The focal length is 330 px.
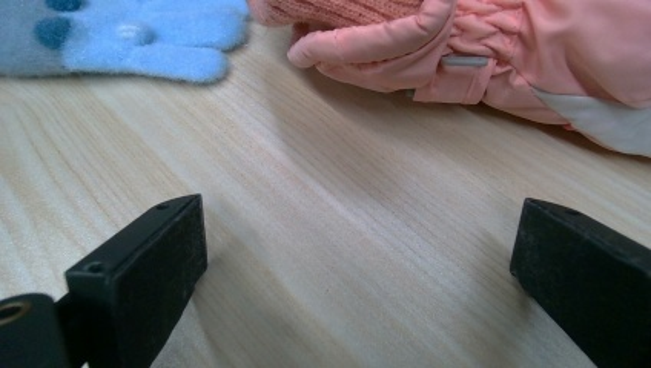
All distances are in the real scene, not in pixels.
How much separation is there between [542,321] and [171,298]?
0.315ft

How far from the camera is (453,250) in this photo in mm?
101

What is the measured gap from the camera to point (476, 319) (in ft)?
0.30

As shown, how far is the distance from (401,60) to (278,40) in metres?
0.07

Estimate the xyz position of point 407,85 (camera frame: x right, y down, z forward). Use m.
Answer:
(0.025, -0.029, 0.099)

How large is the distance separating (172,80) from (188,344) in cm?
9.8

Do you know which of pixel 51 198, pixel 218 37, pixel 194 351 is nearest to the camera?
pixel 194 351

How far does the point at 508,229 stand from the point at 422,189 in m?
0.03

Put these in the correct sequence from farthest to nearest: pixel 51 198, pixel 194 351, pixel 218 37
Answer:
pixel 218 37 > pixel 51 198 > pixel 194 351

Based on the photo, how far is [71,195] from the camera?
4.30 inches

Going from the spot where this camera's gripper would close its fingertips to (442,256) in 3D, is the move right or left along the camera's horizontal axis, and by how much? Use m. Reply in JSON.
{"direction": "right", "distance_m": 0.027}

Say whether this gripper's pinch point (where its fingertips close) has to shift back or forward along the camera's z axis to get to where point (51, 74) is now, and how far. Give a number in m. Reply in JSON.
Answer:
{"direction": "forward", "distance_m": 0.018}

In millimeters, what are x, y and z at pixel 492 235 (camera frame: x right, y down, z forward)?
(52, 16, 103)

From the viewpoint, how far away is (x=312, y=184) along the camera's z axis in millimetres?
111

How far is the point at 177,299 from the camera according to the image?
0.07m

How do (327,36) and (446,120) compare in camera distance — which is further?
(446,120)

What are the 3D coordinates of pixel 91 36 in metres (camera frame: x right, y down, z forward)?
(-0.091, -0.057, 0.129)

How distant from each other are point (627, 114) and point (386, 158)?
0.235 feet

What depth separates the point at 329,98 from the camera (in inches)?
5.04

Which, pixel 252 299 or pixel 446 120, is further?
pixel 446 120

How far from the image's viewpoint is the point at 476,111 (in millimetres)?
126

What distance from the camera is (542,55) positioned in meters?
0.09

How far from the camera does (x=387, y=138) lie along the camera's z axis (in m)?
0.12

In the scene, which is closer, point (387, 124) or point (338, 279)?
point (338, 279)

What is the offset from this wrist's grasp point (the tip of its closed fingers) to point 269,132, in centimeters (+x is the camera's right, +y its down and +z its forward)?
(-2.9, -2.5, 0.8)

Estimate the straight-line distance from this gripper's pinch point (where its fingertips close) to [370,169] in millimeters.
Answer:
13
